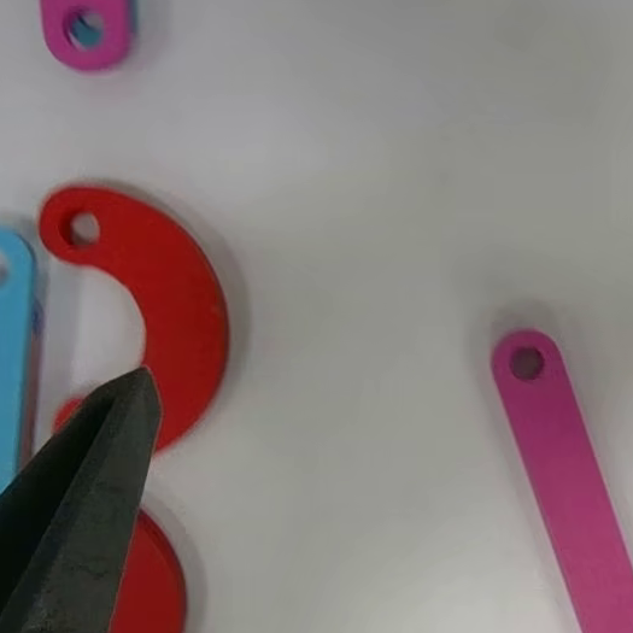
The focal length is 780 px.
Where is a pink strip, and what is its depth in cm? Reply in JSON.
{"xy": [584, 543], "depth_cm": 20.7}
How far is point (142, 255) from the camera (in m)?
0.191
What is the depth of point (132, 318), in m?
0.202
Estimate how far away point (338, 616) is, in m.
0.216
